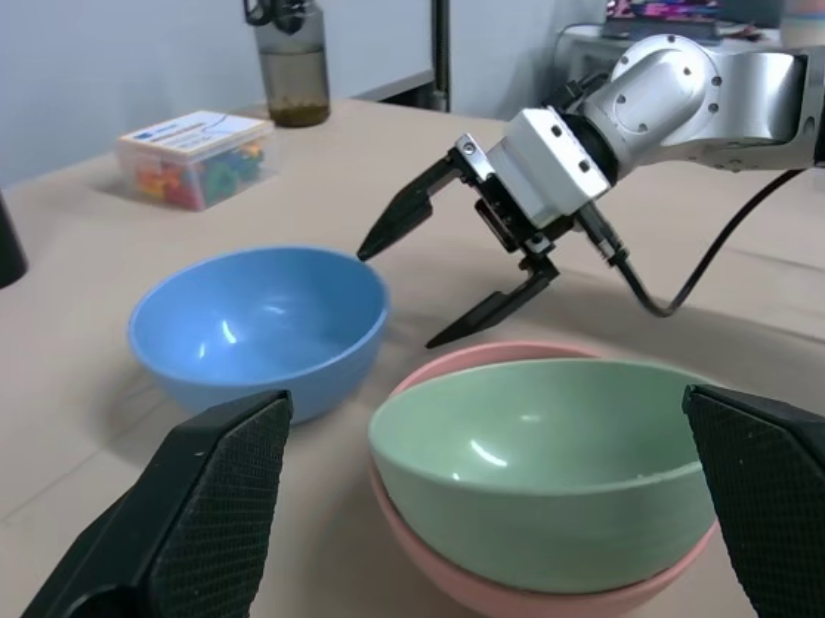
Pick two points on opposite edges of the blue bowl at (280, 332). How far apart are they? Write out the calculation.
Actual span ≈ 13.5 cm
Edges: (131, 317), (378, 342)
Span in pixels = sqrt((378 - 131)^2 + (342 - 317)^2) = 248 px
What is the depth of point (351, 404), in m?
0.337
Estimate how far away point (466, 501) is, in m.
0.172
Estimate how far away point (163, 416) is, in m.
0.335
